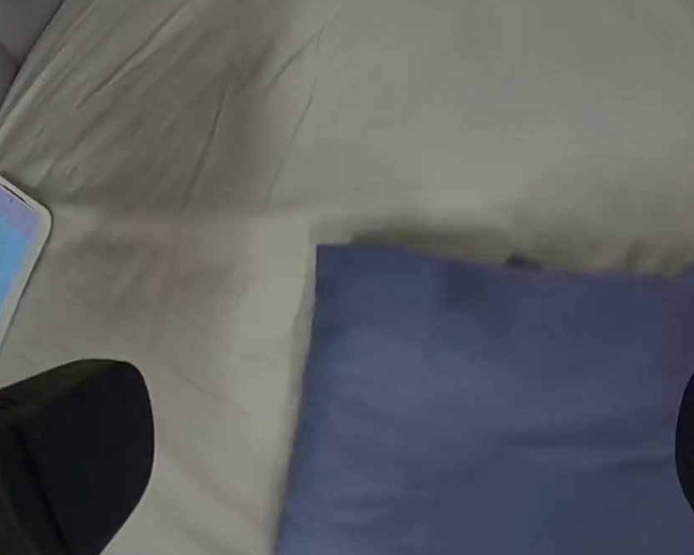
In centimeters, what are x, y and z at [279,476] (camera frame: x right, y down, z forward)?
(-3.6, 10.1, 23.2)

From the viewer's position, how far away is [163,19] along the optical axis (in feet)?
0.959

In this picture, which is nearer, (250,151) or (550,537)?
(550,537)

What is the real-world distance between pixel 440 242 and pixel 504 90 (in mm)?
101

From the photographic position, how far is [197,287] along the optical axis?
0.251 m

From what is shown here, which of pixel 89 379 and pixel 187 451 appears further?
pixel 187 451

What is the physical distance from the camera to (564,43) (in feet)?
0.830

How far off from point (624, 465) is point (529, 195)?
15.2 cm

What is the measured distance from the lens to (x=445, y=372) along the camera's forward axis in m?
0.221

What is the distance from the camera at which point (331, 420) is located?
0.229 metres

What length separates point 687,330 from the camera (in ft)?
0.682

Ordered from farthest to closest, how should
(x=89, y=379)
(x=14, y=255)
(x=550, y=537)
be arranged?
(x=14, y=255), (x=550, y=537), (x=89, y=379)

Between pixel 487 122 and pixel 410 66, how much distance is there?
0.059 meters

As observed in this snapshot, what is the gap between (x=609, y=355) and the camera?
212 mm

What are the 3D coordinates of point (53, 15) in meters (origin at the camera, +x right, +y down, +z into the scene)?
(-0.254, -0.192, 0.308)

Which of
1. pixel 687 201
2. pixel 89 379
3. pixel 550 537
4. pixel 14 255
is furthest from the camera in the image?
pixel 14 255

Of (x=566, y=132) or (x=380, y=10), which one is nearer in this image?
(x=566, y=132)

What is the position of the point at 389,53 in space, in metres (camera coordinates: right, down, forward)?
(0.024, -0.135, 0.265)

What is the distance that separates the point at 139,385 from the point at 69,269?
0.680 feet

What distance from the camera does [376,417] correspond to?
0.225 metres

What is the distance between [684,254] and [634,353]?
0.068 meters

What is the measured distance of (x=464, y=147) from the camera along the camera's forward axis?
248mm

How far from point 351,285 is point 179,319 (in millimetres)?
94
